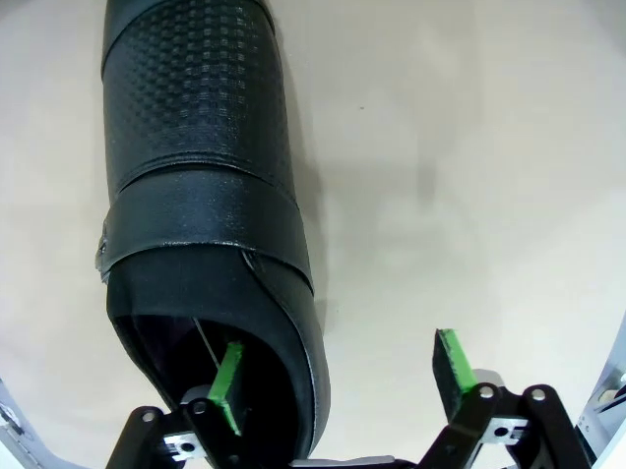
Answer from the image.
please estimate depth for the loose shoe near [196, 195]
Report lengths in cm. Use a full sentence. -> In camera coordinates, the loose shoe near [196, 195] has a depth of 9.3 cm.
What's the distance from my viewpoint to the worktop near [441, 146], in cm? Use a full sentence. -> The z-distance from the camera to the worktop near [441, 146] is 17.0 cm.
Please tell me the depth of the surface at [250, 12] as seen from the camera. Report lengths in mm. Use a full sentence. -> The distance between the lens and the surface at [250, 12] is 113 mm.
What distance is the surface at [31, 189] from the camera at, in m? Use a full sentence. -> The camera sees the surface at [31, 189] at a depth of 0.182 m.
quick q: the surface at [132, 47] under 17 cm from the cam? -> Yep
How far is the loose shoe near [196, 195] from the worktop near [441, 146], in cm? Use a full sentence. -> Going straight from the loose shoe near [196, 195] to the worktop near [441, 146] covers 12.8 cm.
